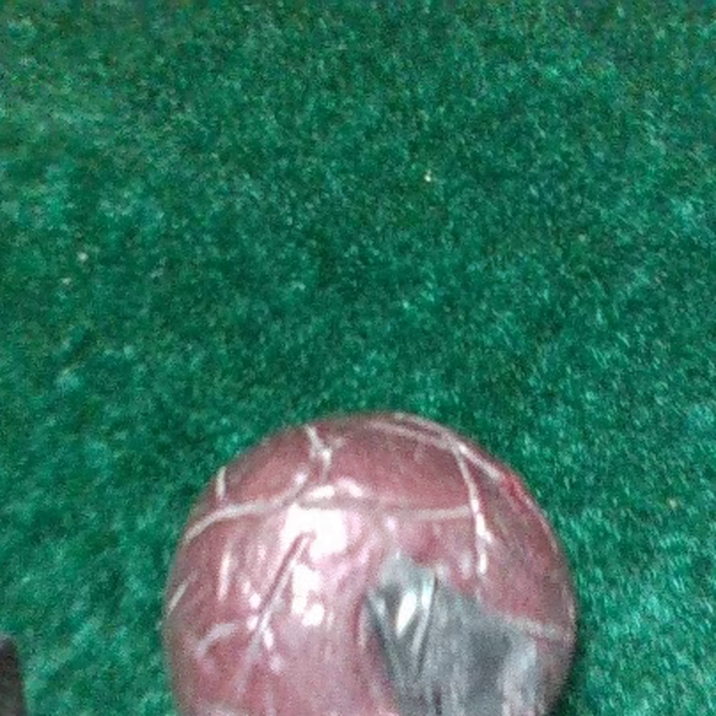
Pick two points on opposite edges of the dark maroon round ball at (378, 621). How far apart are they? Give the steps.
Physical size ≈ 5.6 cm
Edges: (170, 663), (569, 583)
Apparent size = √((569 - 170)² + (663 - 583)²) = 407 px
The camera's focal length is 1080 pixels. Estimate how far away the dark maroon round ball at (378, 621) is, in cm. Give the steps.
Depth = focal length × physical size / apparent size = 1080 × 5.6 / 407 = 14.9 cm
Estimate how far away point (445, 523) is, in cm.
14.3
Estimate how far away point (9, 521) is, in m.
0.19
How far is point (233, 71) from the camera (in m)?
0.19
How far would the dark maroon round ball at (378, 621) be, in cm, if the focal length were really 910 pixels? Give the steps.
Depth = focal length × physical size / apparent size = 910 × 5.6 / 407 = 12.5 cm
